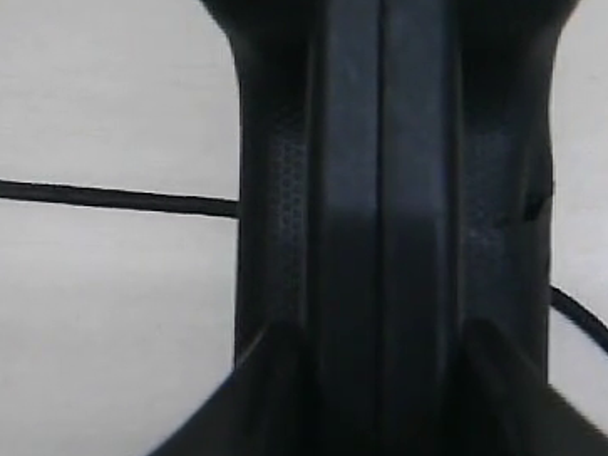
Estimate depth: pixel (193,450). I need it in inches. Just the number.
3.3

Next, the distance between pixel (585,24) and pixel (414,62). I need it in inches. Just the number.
10.1

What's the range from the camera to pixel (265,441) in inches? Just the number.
3.3

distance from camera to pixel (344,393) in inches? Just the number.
4.2

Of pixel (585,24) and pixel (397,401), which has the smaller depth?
pixel (397,401)

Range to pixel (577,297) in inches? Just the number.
12.8

